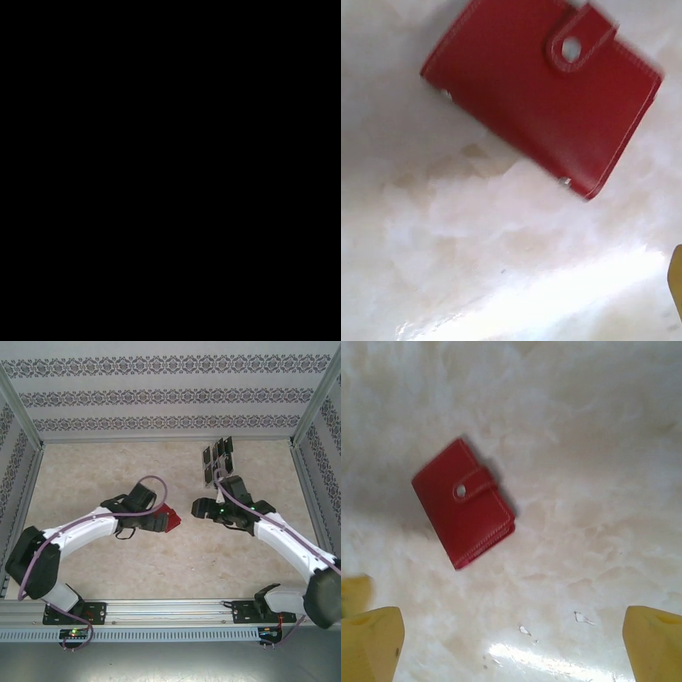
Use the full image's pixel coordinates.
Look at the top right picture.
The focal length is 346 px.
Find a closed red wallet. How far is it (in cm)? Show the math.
Pixel: (541, 78)
Edges: (463, 10), (633, 133)
Span in the image = sqrt((633 - 463)^2 + (133 - 10)^2) = 210 px
True span: about 10.3 cm
Distance = focal length * true span / span in the image = 346 * 10.3 / 210 = 17.0 cm
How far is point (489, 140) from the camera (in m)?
0.177
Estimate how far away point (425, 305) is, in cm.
16.9
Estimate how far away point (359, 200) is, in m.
0.166
